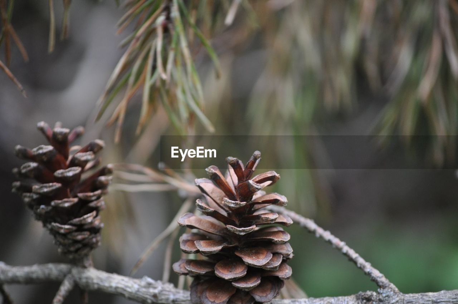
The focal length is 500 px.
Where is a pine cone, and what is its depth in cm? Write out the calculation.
Position in the image: (65, 190)
Opposite edges: (47, 124), (84, 261)
Apparent size = √((84 − 47)² + (261 − 124)²) = 142 px
Physical size ≈ 5.3 cm
Distance from the camera = focal length × physical size / apparent size = 500 × 5.3 / 142 = 18.7 cm
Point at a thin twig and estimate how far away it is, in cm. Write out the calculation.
Position in the image: (338, 246)
Opposite edges: (271, 205), (398, 290)
Apparent size = √((398 − 271)² + (290 − 205)²) = 153 px
Physical size ≈ 5.8 cm
Distance from the camera = focal length × physical size / apparent size = 500 × 5.8 / 153 = 19.0 cm
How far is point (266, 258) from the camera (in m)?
0.165
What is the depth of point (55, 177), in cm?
18.6
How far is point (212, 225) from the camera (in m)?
0.176
